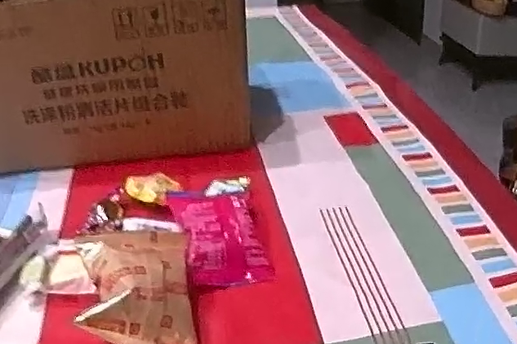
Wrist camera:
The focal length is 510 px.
Query: Is it wrong to say the pink packet at (224, 254) isn't to the left of the tan snack packet at (142, 313)?
(A) yes (B) no
Result: (B)
Query: Right or left: which direction should I push the brown cardboard box at (78, 63) to close its gap with the photo's centre line?
(A) right (B) left
Result: (A)
Query: Suppose the left side of the image were blacked out. Would the brown cardboard box at (78, 63) be hidden?
(A) no (B) yes
Result: (B)
Query: In the sentence 'the brown cardboard box at (78, 63) is ___ than the pink packet at (224, 254)', which word makes the sentence false, bigger or smaller?
(A) smaller (B) bigger
Result: (A)
Query: Would someone who claims the tan snack packet at (142, 313) lies left of the image centre be mistaken?
(A) yes (B) no
Result: (B)
